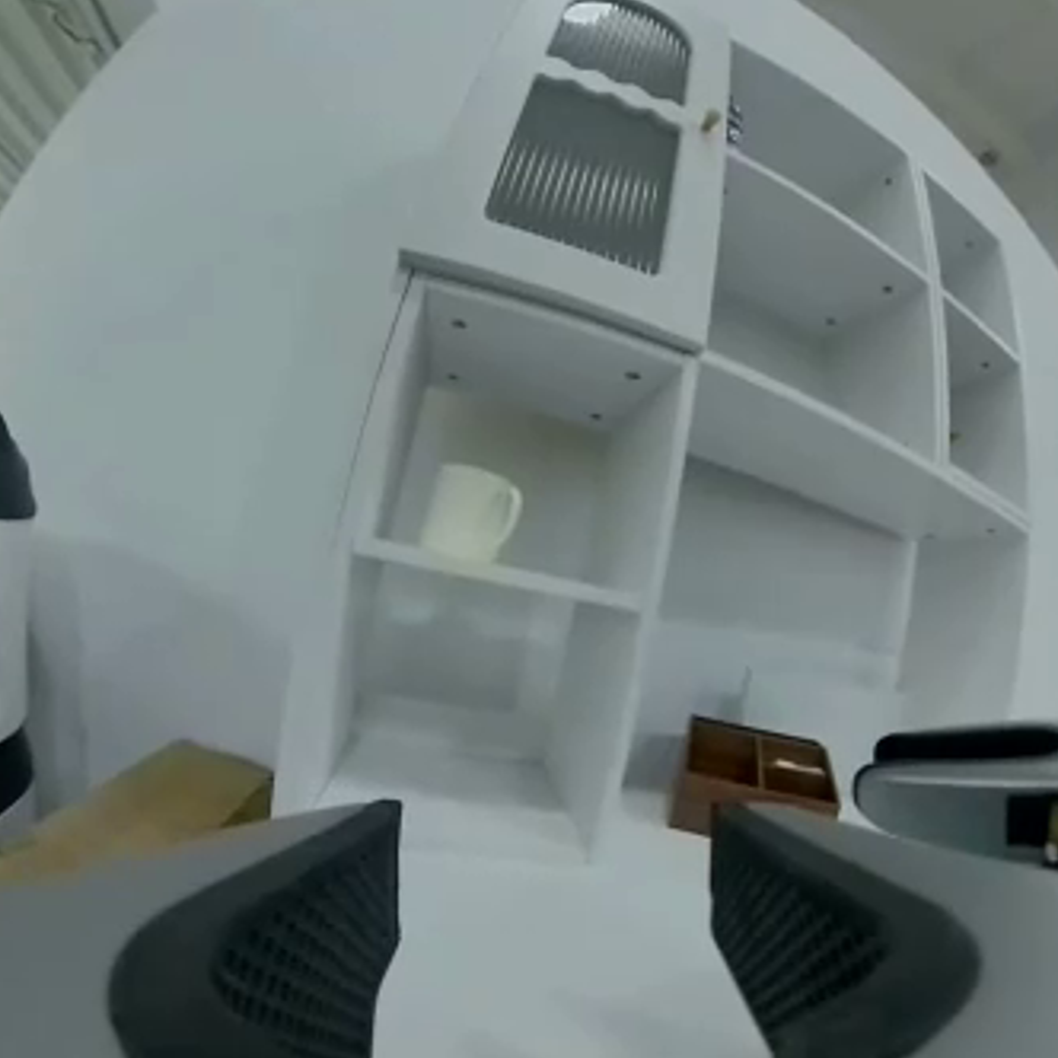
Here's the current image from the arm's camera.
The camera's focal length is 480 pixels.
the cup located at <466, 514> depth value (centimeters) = 45.4
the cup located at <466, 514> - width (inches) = 3.2
